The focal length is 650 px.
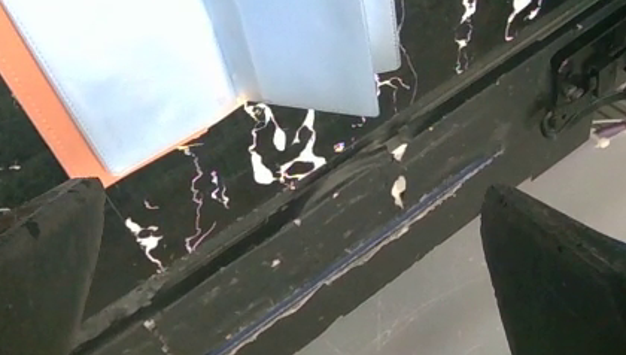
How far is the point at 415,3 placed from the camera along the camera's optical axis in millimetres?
314

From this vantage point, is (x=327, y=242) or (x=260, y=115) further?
(x=327, y=242)

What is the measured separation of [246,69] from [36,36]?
0.276ft

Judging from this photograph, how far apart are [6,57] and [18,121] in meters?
0.031

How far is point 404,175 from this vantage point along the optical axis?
1.328 ft

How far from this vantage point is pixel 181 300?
0.355 m

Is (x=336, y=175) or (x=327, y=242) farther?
(x=327, y=242)

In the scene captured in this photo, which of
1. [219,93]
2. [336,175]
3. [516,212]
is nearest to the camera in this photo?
[516,212]

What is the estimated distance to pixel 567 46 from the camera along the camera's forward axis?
1.374 ft

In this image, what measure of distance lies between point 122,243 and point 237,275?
3.40 inches

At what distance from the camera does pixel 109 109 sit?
241 mm

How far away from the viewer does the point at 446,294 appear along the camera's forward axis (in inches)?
21.09

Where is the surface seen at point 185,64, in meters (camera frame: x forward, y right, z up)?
(0.248, -0.050, 0.044)

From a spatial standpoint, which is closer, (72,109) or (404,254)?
(72,109)

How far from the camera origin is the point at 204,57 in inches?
9.86

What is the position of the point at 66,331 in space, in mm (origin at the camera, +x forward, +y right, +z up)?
(129, -49, -30)

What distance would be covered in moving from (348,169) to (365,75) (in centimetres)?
12.9

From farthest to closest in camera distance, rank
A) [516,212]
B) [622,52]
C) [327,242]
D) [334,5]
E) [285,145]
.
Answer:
1. [622,52]
2. [327,242]
3. [285,145]
4. [334,5]
5. [516,212]

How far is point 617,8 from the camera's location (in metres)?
0.423

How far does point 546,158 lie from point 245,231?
0.263 metres

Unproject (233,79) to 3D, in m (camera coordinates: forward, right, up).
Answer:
(0.266, -0.033, 0.041)

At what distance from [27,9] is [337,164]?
195 millimetres

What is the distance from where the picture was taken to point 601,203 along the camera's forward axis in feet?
2.026
